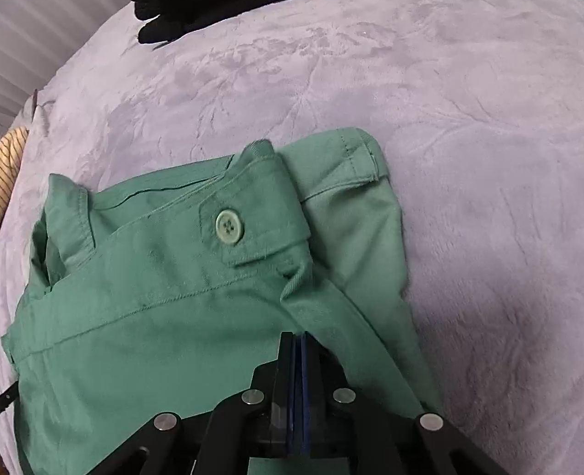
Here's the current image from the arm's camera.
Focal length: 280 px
Query: How far from the camera would you say the spot at pixel (460, 274) is, in millimetres?
Result: 100 mm
Query: Camera-wise, the spot at pixel (186, 160) or the spot at pixel (115, 388), which is closer?
Result: The spot at pixel (115, 388)
Query: Looking at this photo, what's the depth of the spot at pixel (466, 300), in millimetres?
Result: 96 mm
Query: i need the depth for the spot at pixel (310, 201)
Give it in millimetres.
Result: 110 mm
